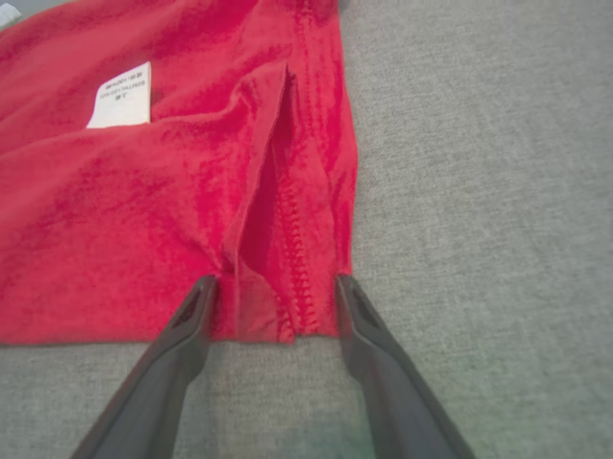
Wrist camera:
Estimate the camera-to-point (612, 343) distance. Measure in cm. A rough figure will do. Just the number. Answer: 8
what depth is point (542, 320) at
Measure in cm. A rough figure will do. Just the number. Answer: 9
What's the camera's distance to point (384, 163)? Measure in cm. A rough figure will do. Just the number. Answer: 11
